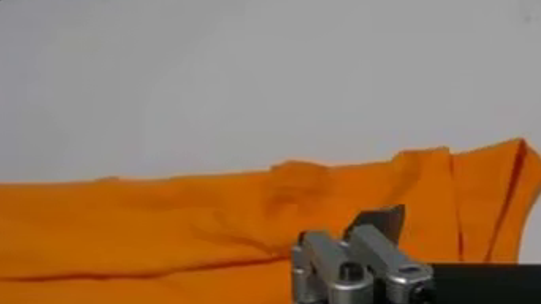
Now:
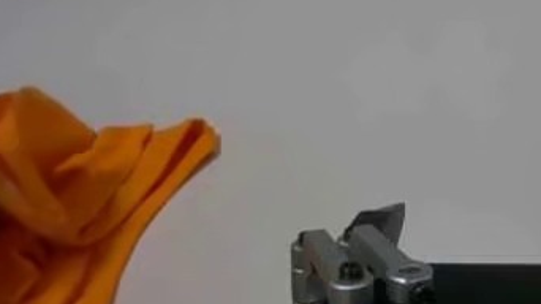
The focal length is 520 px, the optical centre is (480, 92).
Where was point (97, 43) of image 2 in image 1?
[92, 60]
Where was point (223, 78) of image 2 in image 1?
[212, 100]
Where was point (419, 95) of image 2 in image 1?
[394, 125]
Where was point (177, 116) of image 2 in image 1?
[167, 135]
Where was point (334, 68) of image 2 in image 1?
[316, 95]
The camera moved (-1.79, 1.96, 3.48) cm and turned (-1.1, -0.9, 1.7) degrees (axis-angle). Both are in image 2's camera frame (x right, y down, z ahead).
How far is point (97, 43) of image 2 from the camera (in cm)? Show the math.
In image 1: (92, 60)
Lens distortion: small
Without the rotation = (92, 60) rotated by (1.1, 0.9, -1.7) degrees = (103, 62)
Disparity in y = 62 - 43 = 19 px
Pixels from centre = 62 - 92 = -30 px
Depth = (focal length × move down - pixels from centre × move ahead) / disparity = (520 × 1.96 - (-30) × 3.48) / 19 = (1019.2 - (-104.4)) / 19 = 1123.6 / 19 = 59.1 cm
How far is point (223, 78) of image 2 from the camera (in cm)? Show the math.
In image 1: (212, 100)
Lens distortion: small
Without the rotation = (212, 100) rotated by (1.1, 0.9, -1.7) degrees = (223, 98)
Disparity in y = 98 - 78 = 20 px
Pixels from centre = 98 - 92 = 6 px
Depth = (focal length × move down - pixels from centre × move ahead) / disparity = (520 × 1.96 - 6 × 3.48) / 20 = (1019.2 - 20.88) / 20 = 998.32 / 20 = 49.9 cm
